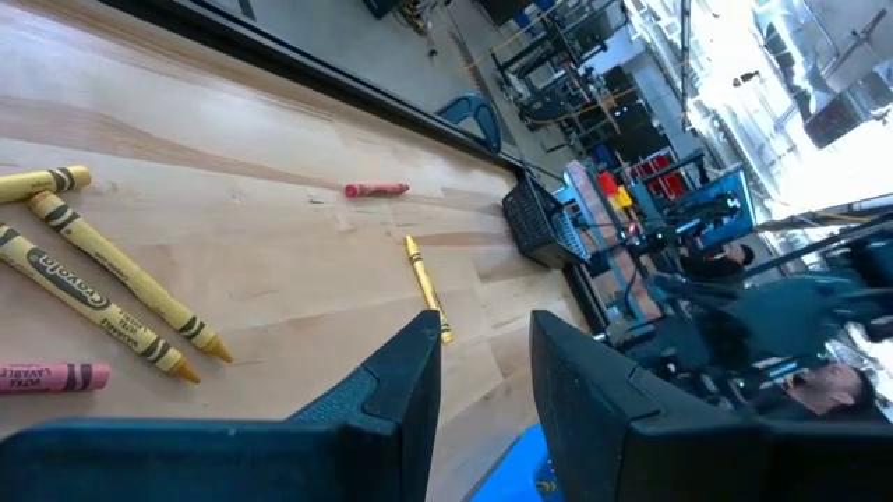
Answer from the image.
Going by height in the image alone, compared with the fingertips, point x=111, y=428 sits lower.
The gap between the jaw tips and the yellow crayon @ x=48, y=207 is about 171 mm.
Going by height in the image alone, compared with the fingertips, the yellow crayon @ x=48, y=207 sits higher.
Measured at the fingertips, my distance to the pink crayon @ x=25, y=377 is 143 mm.
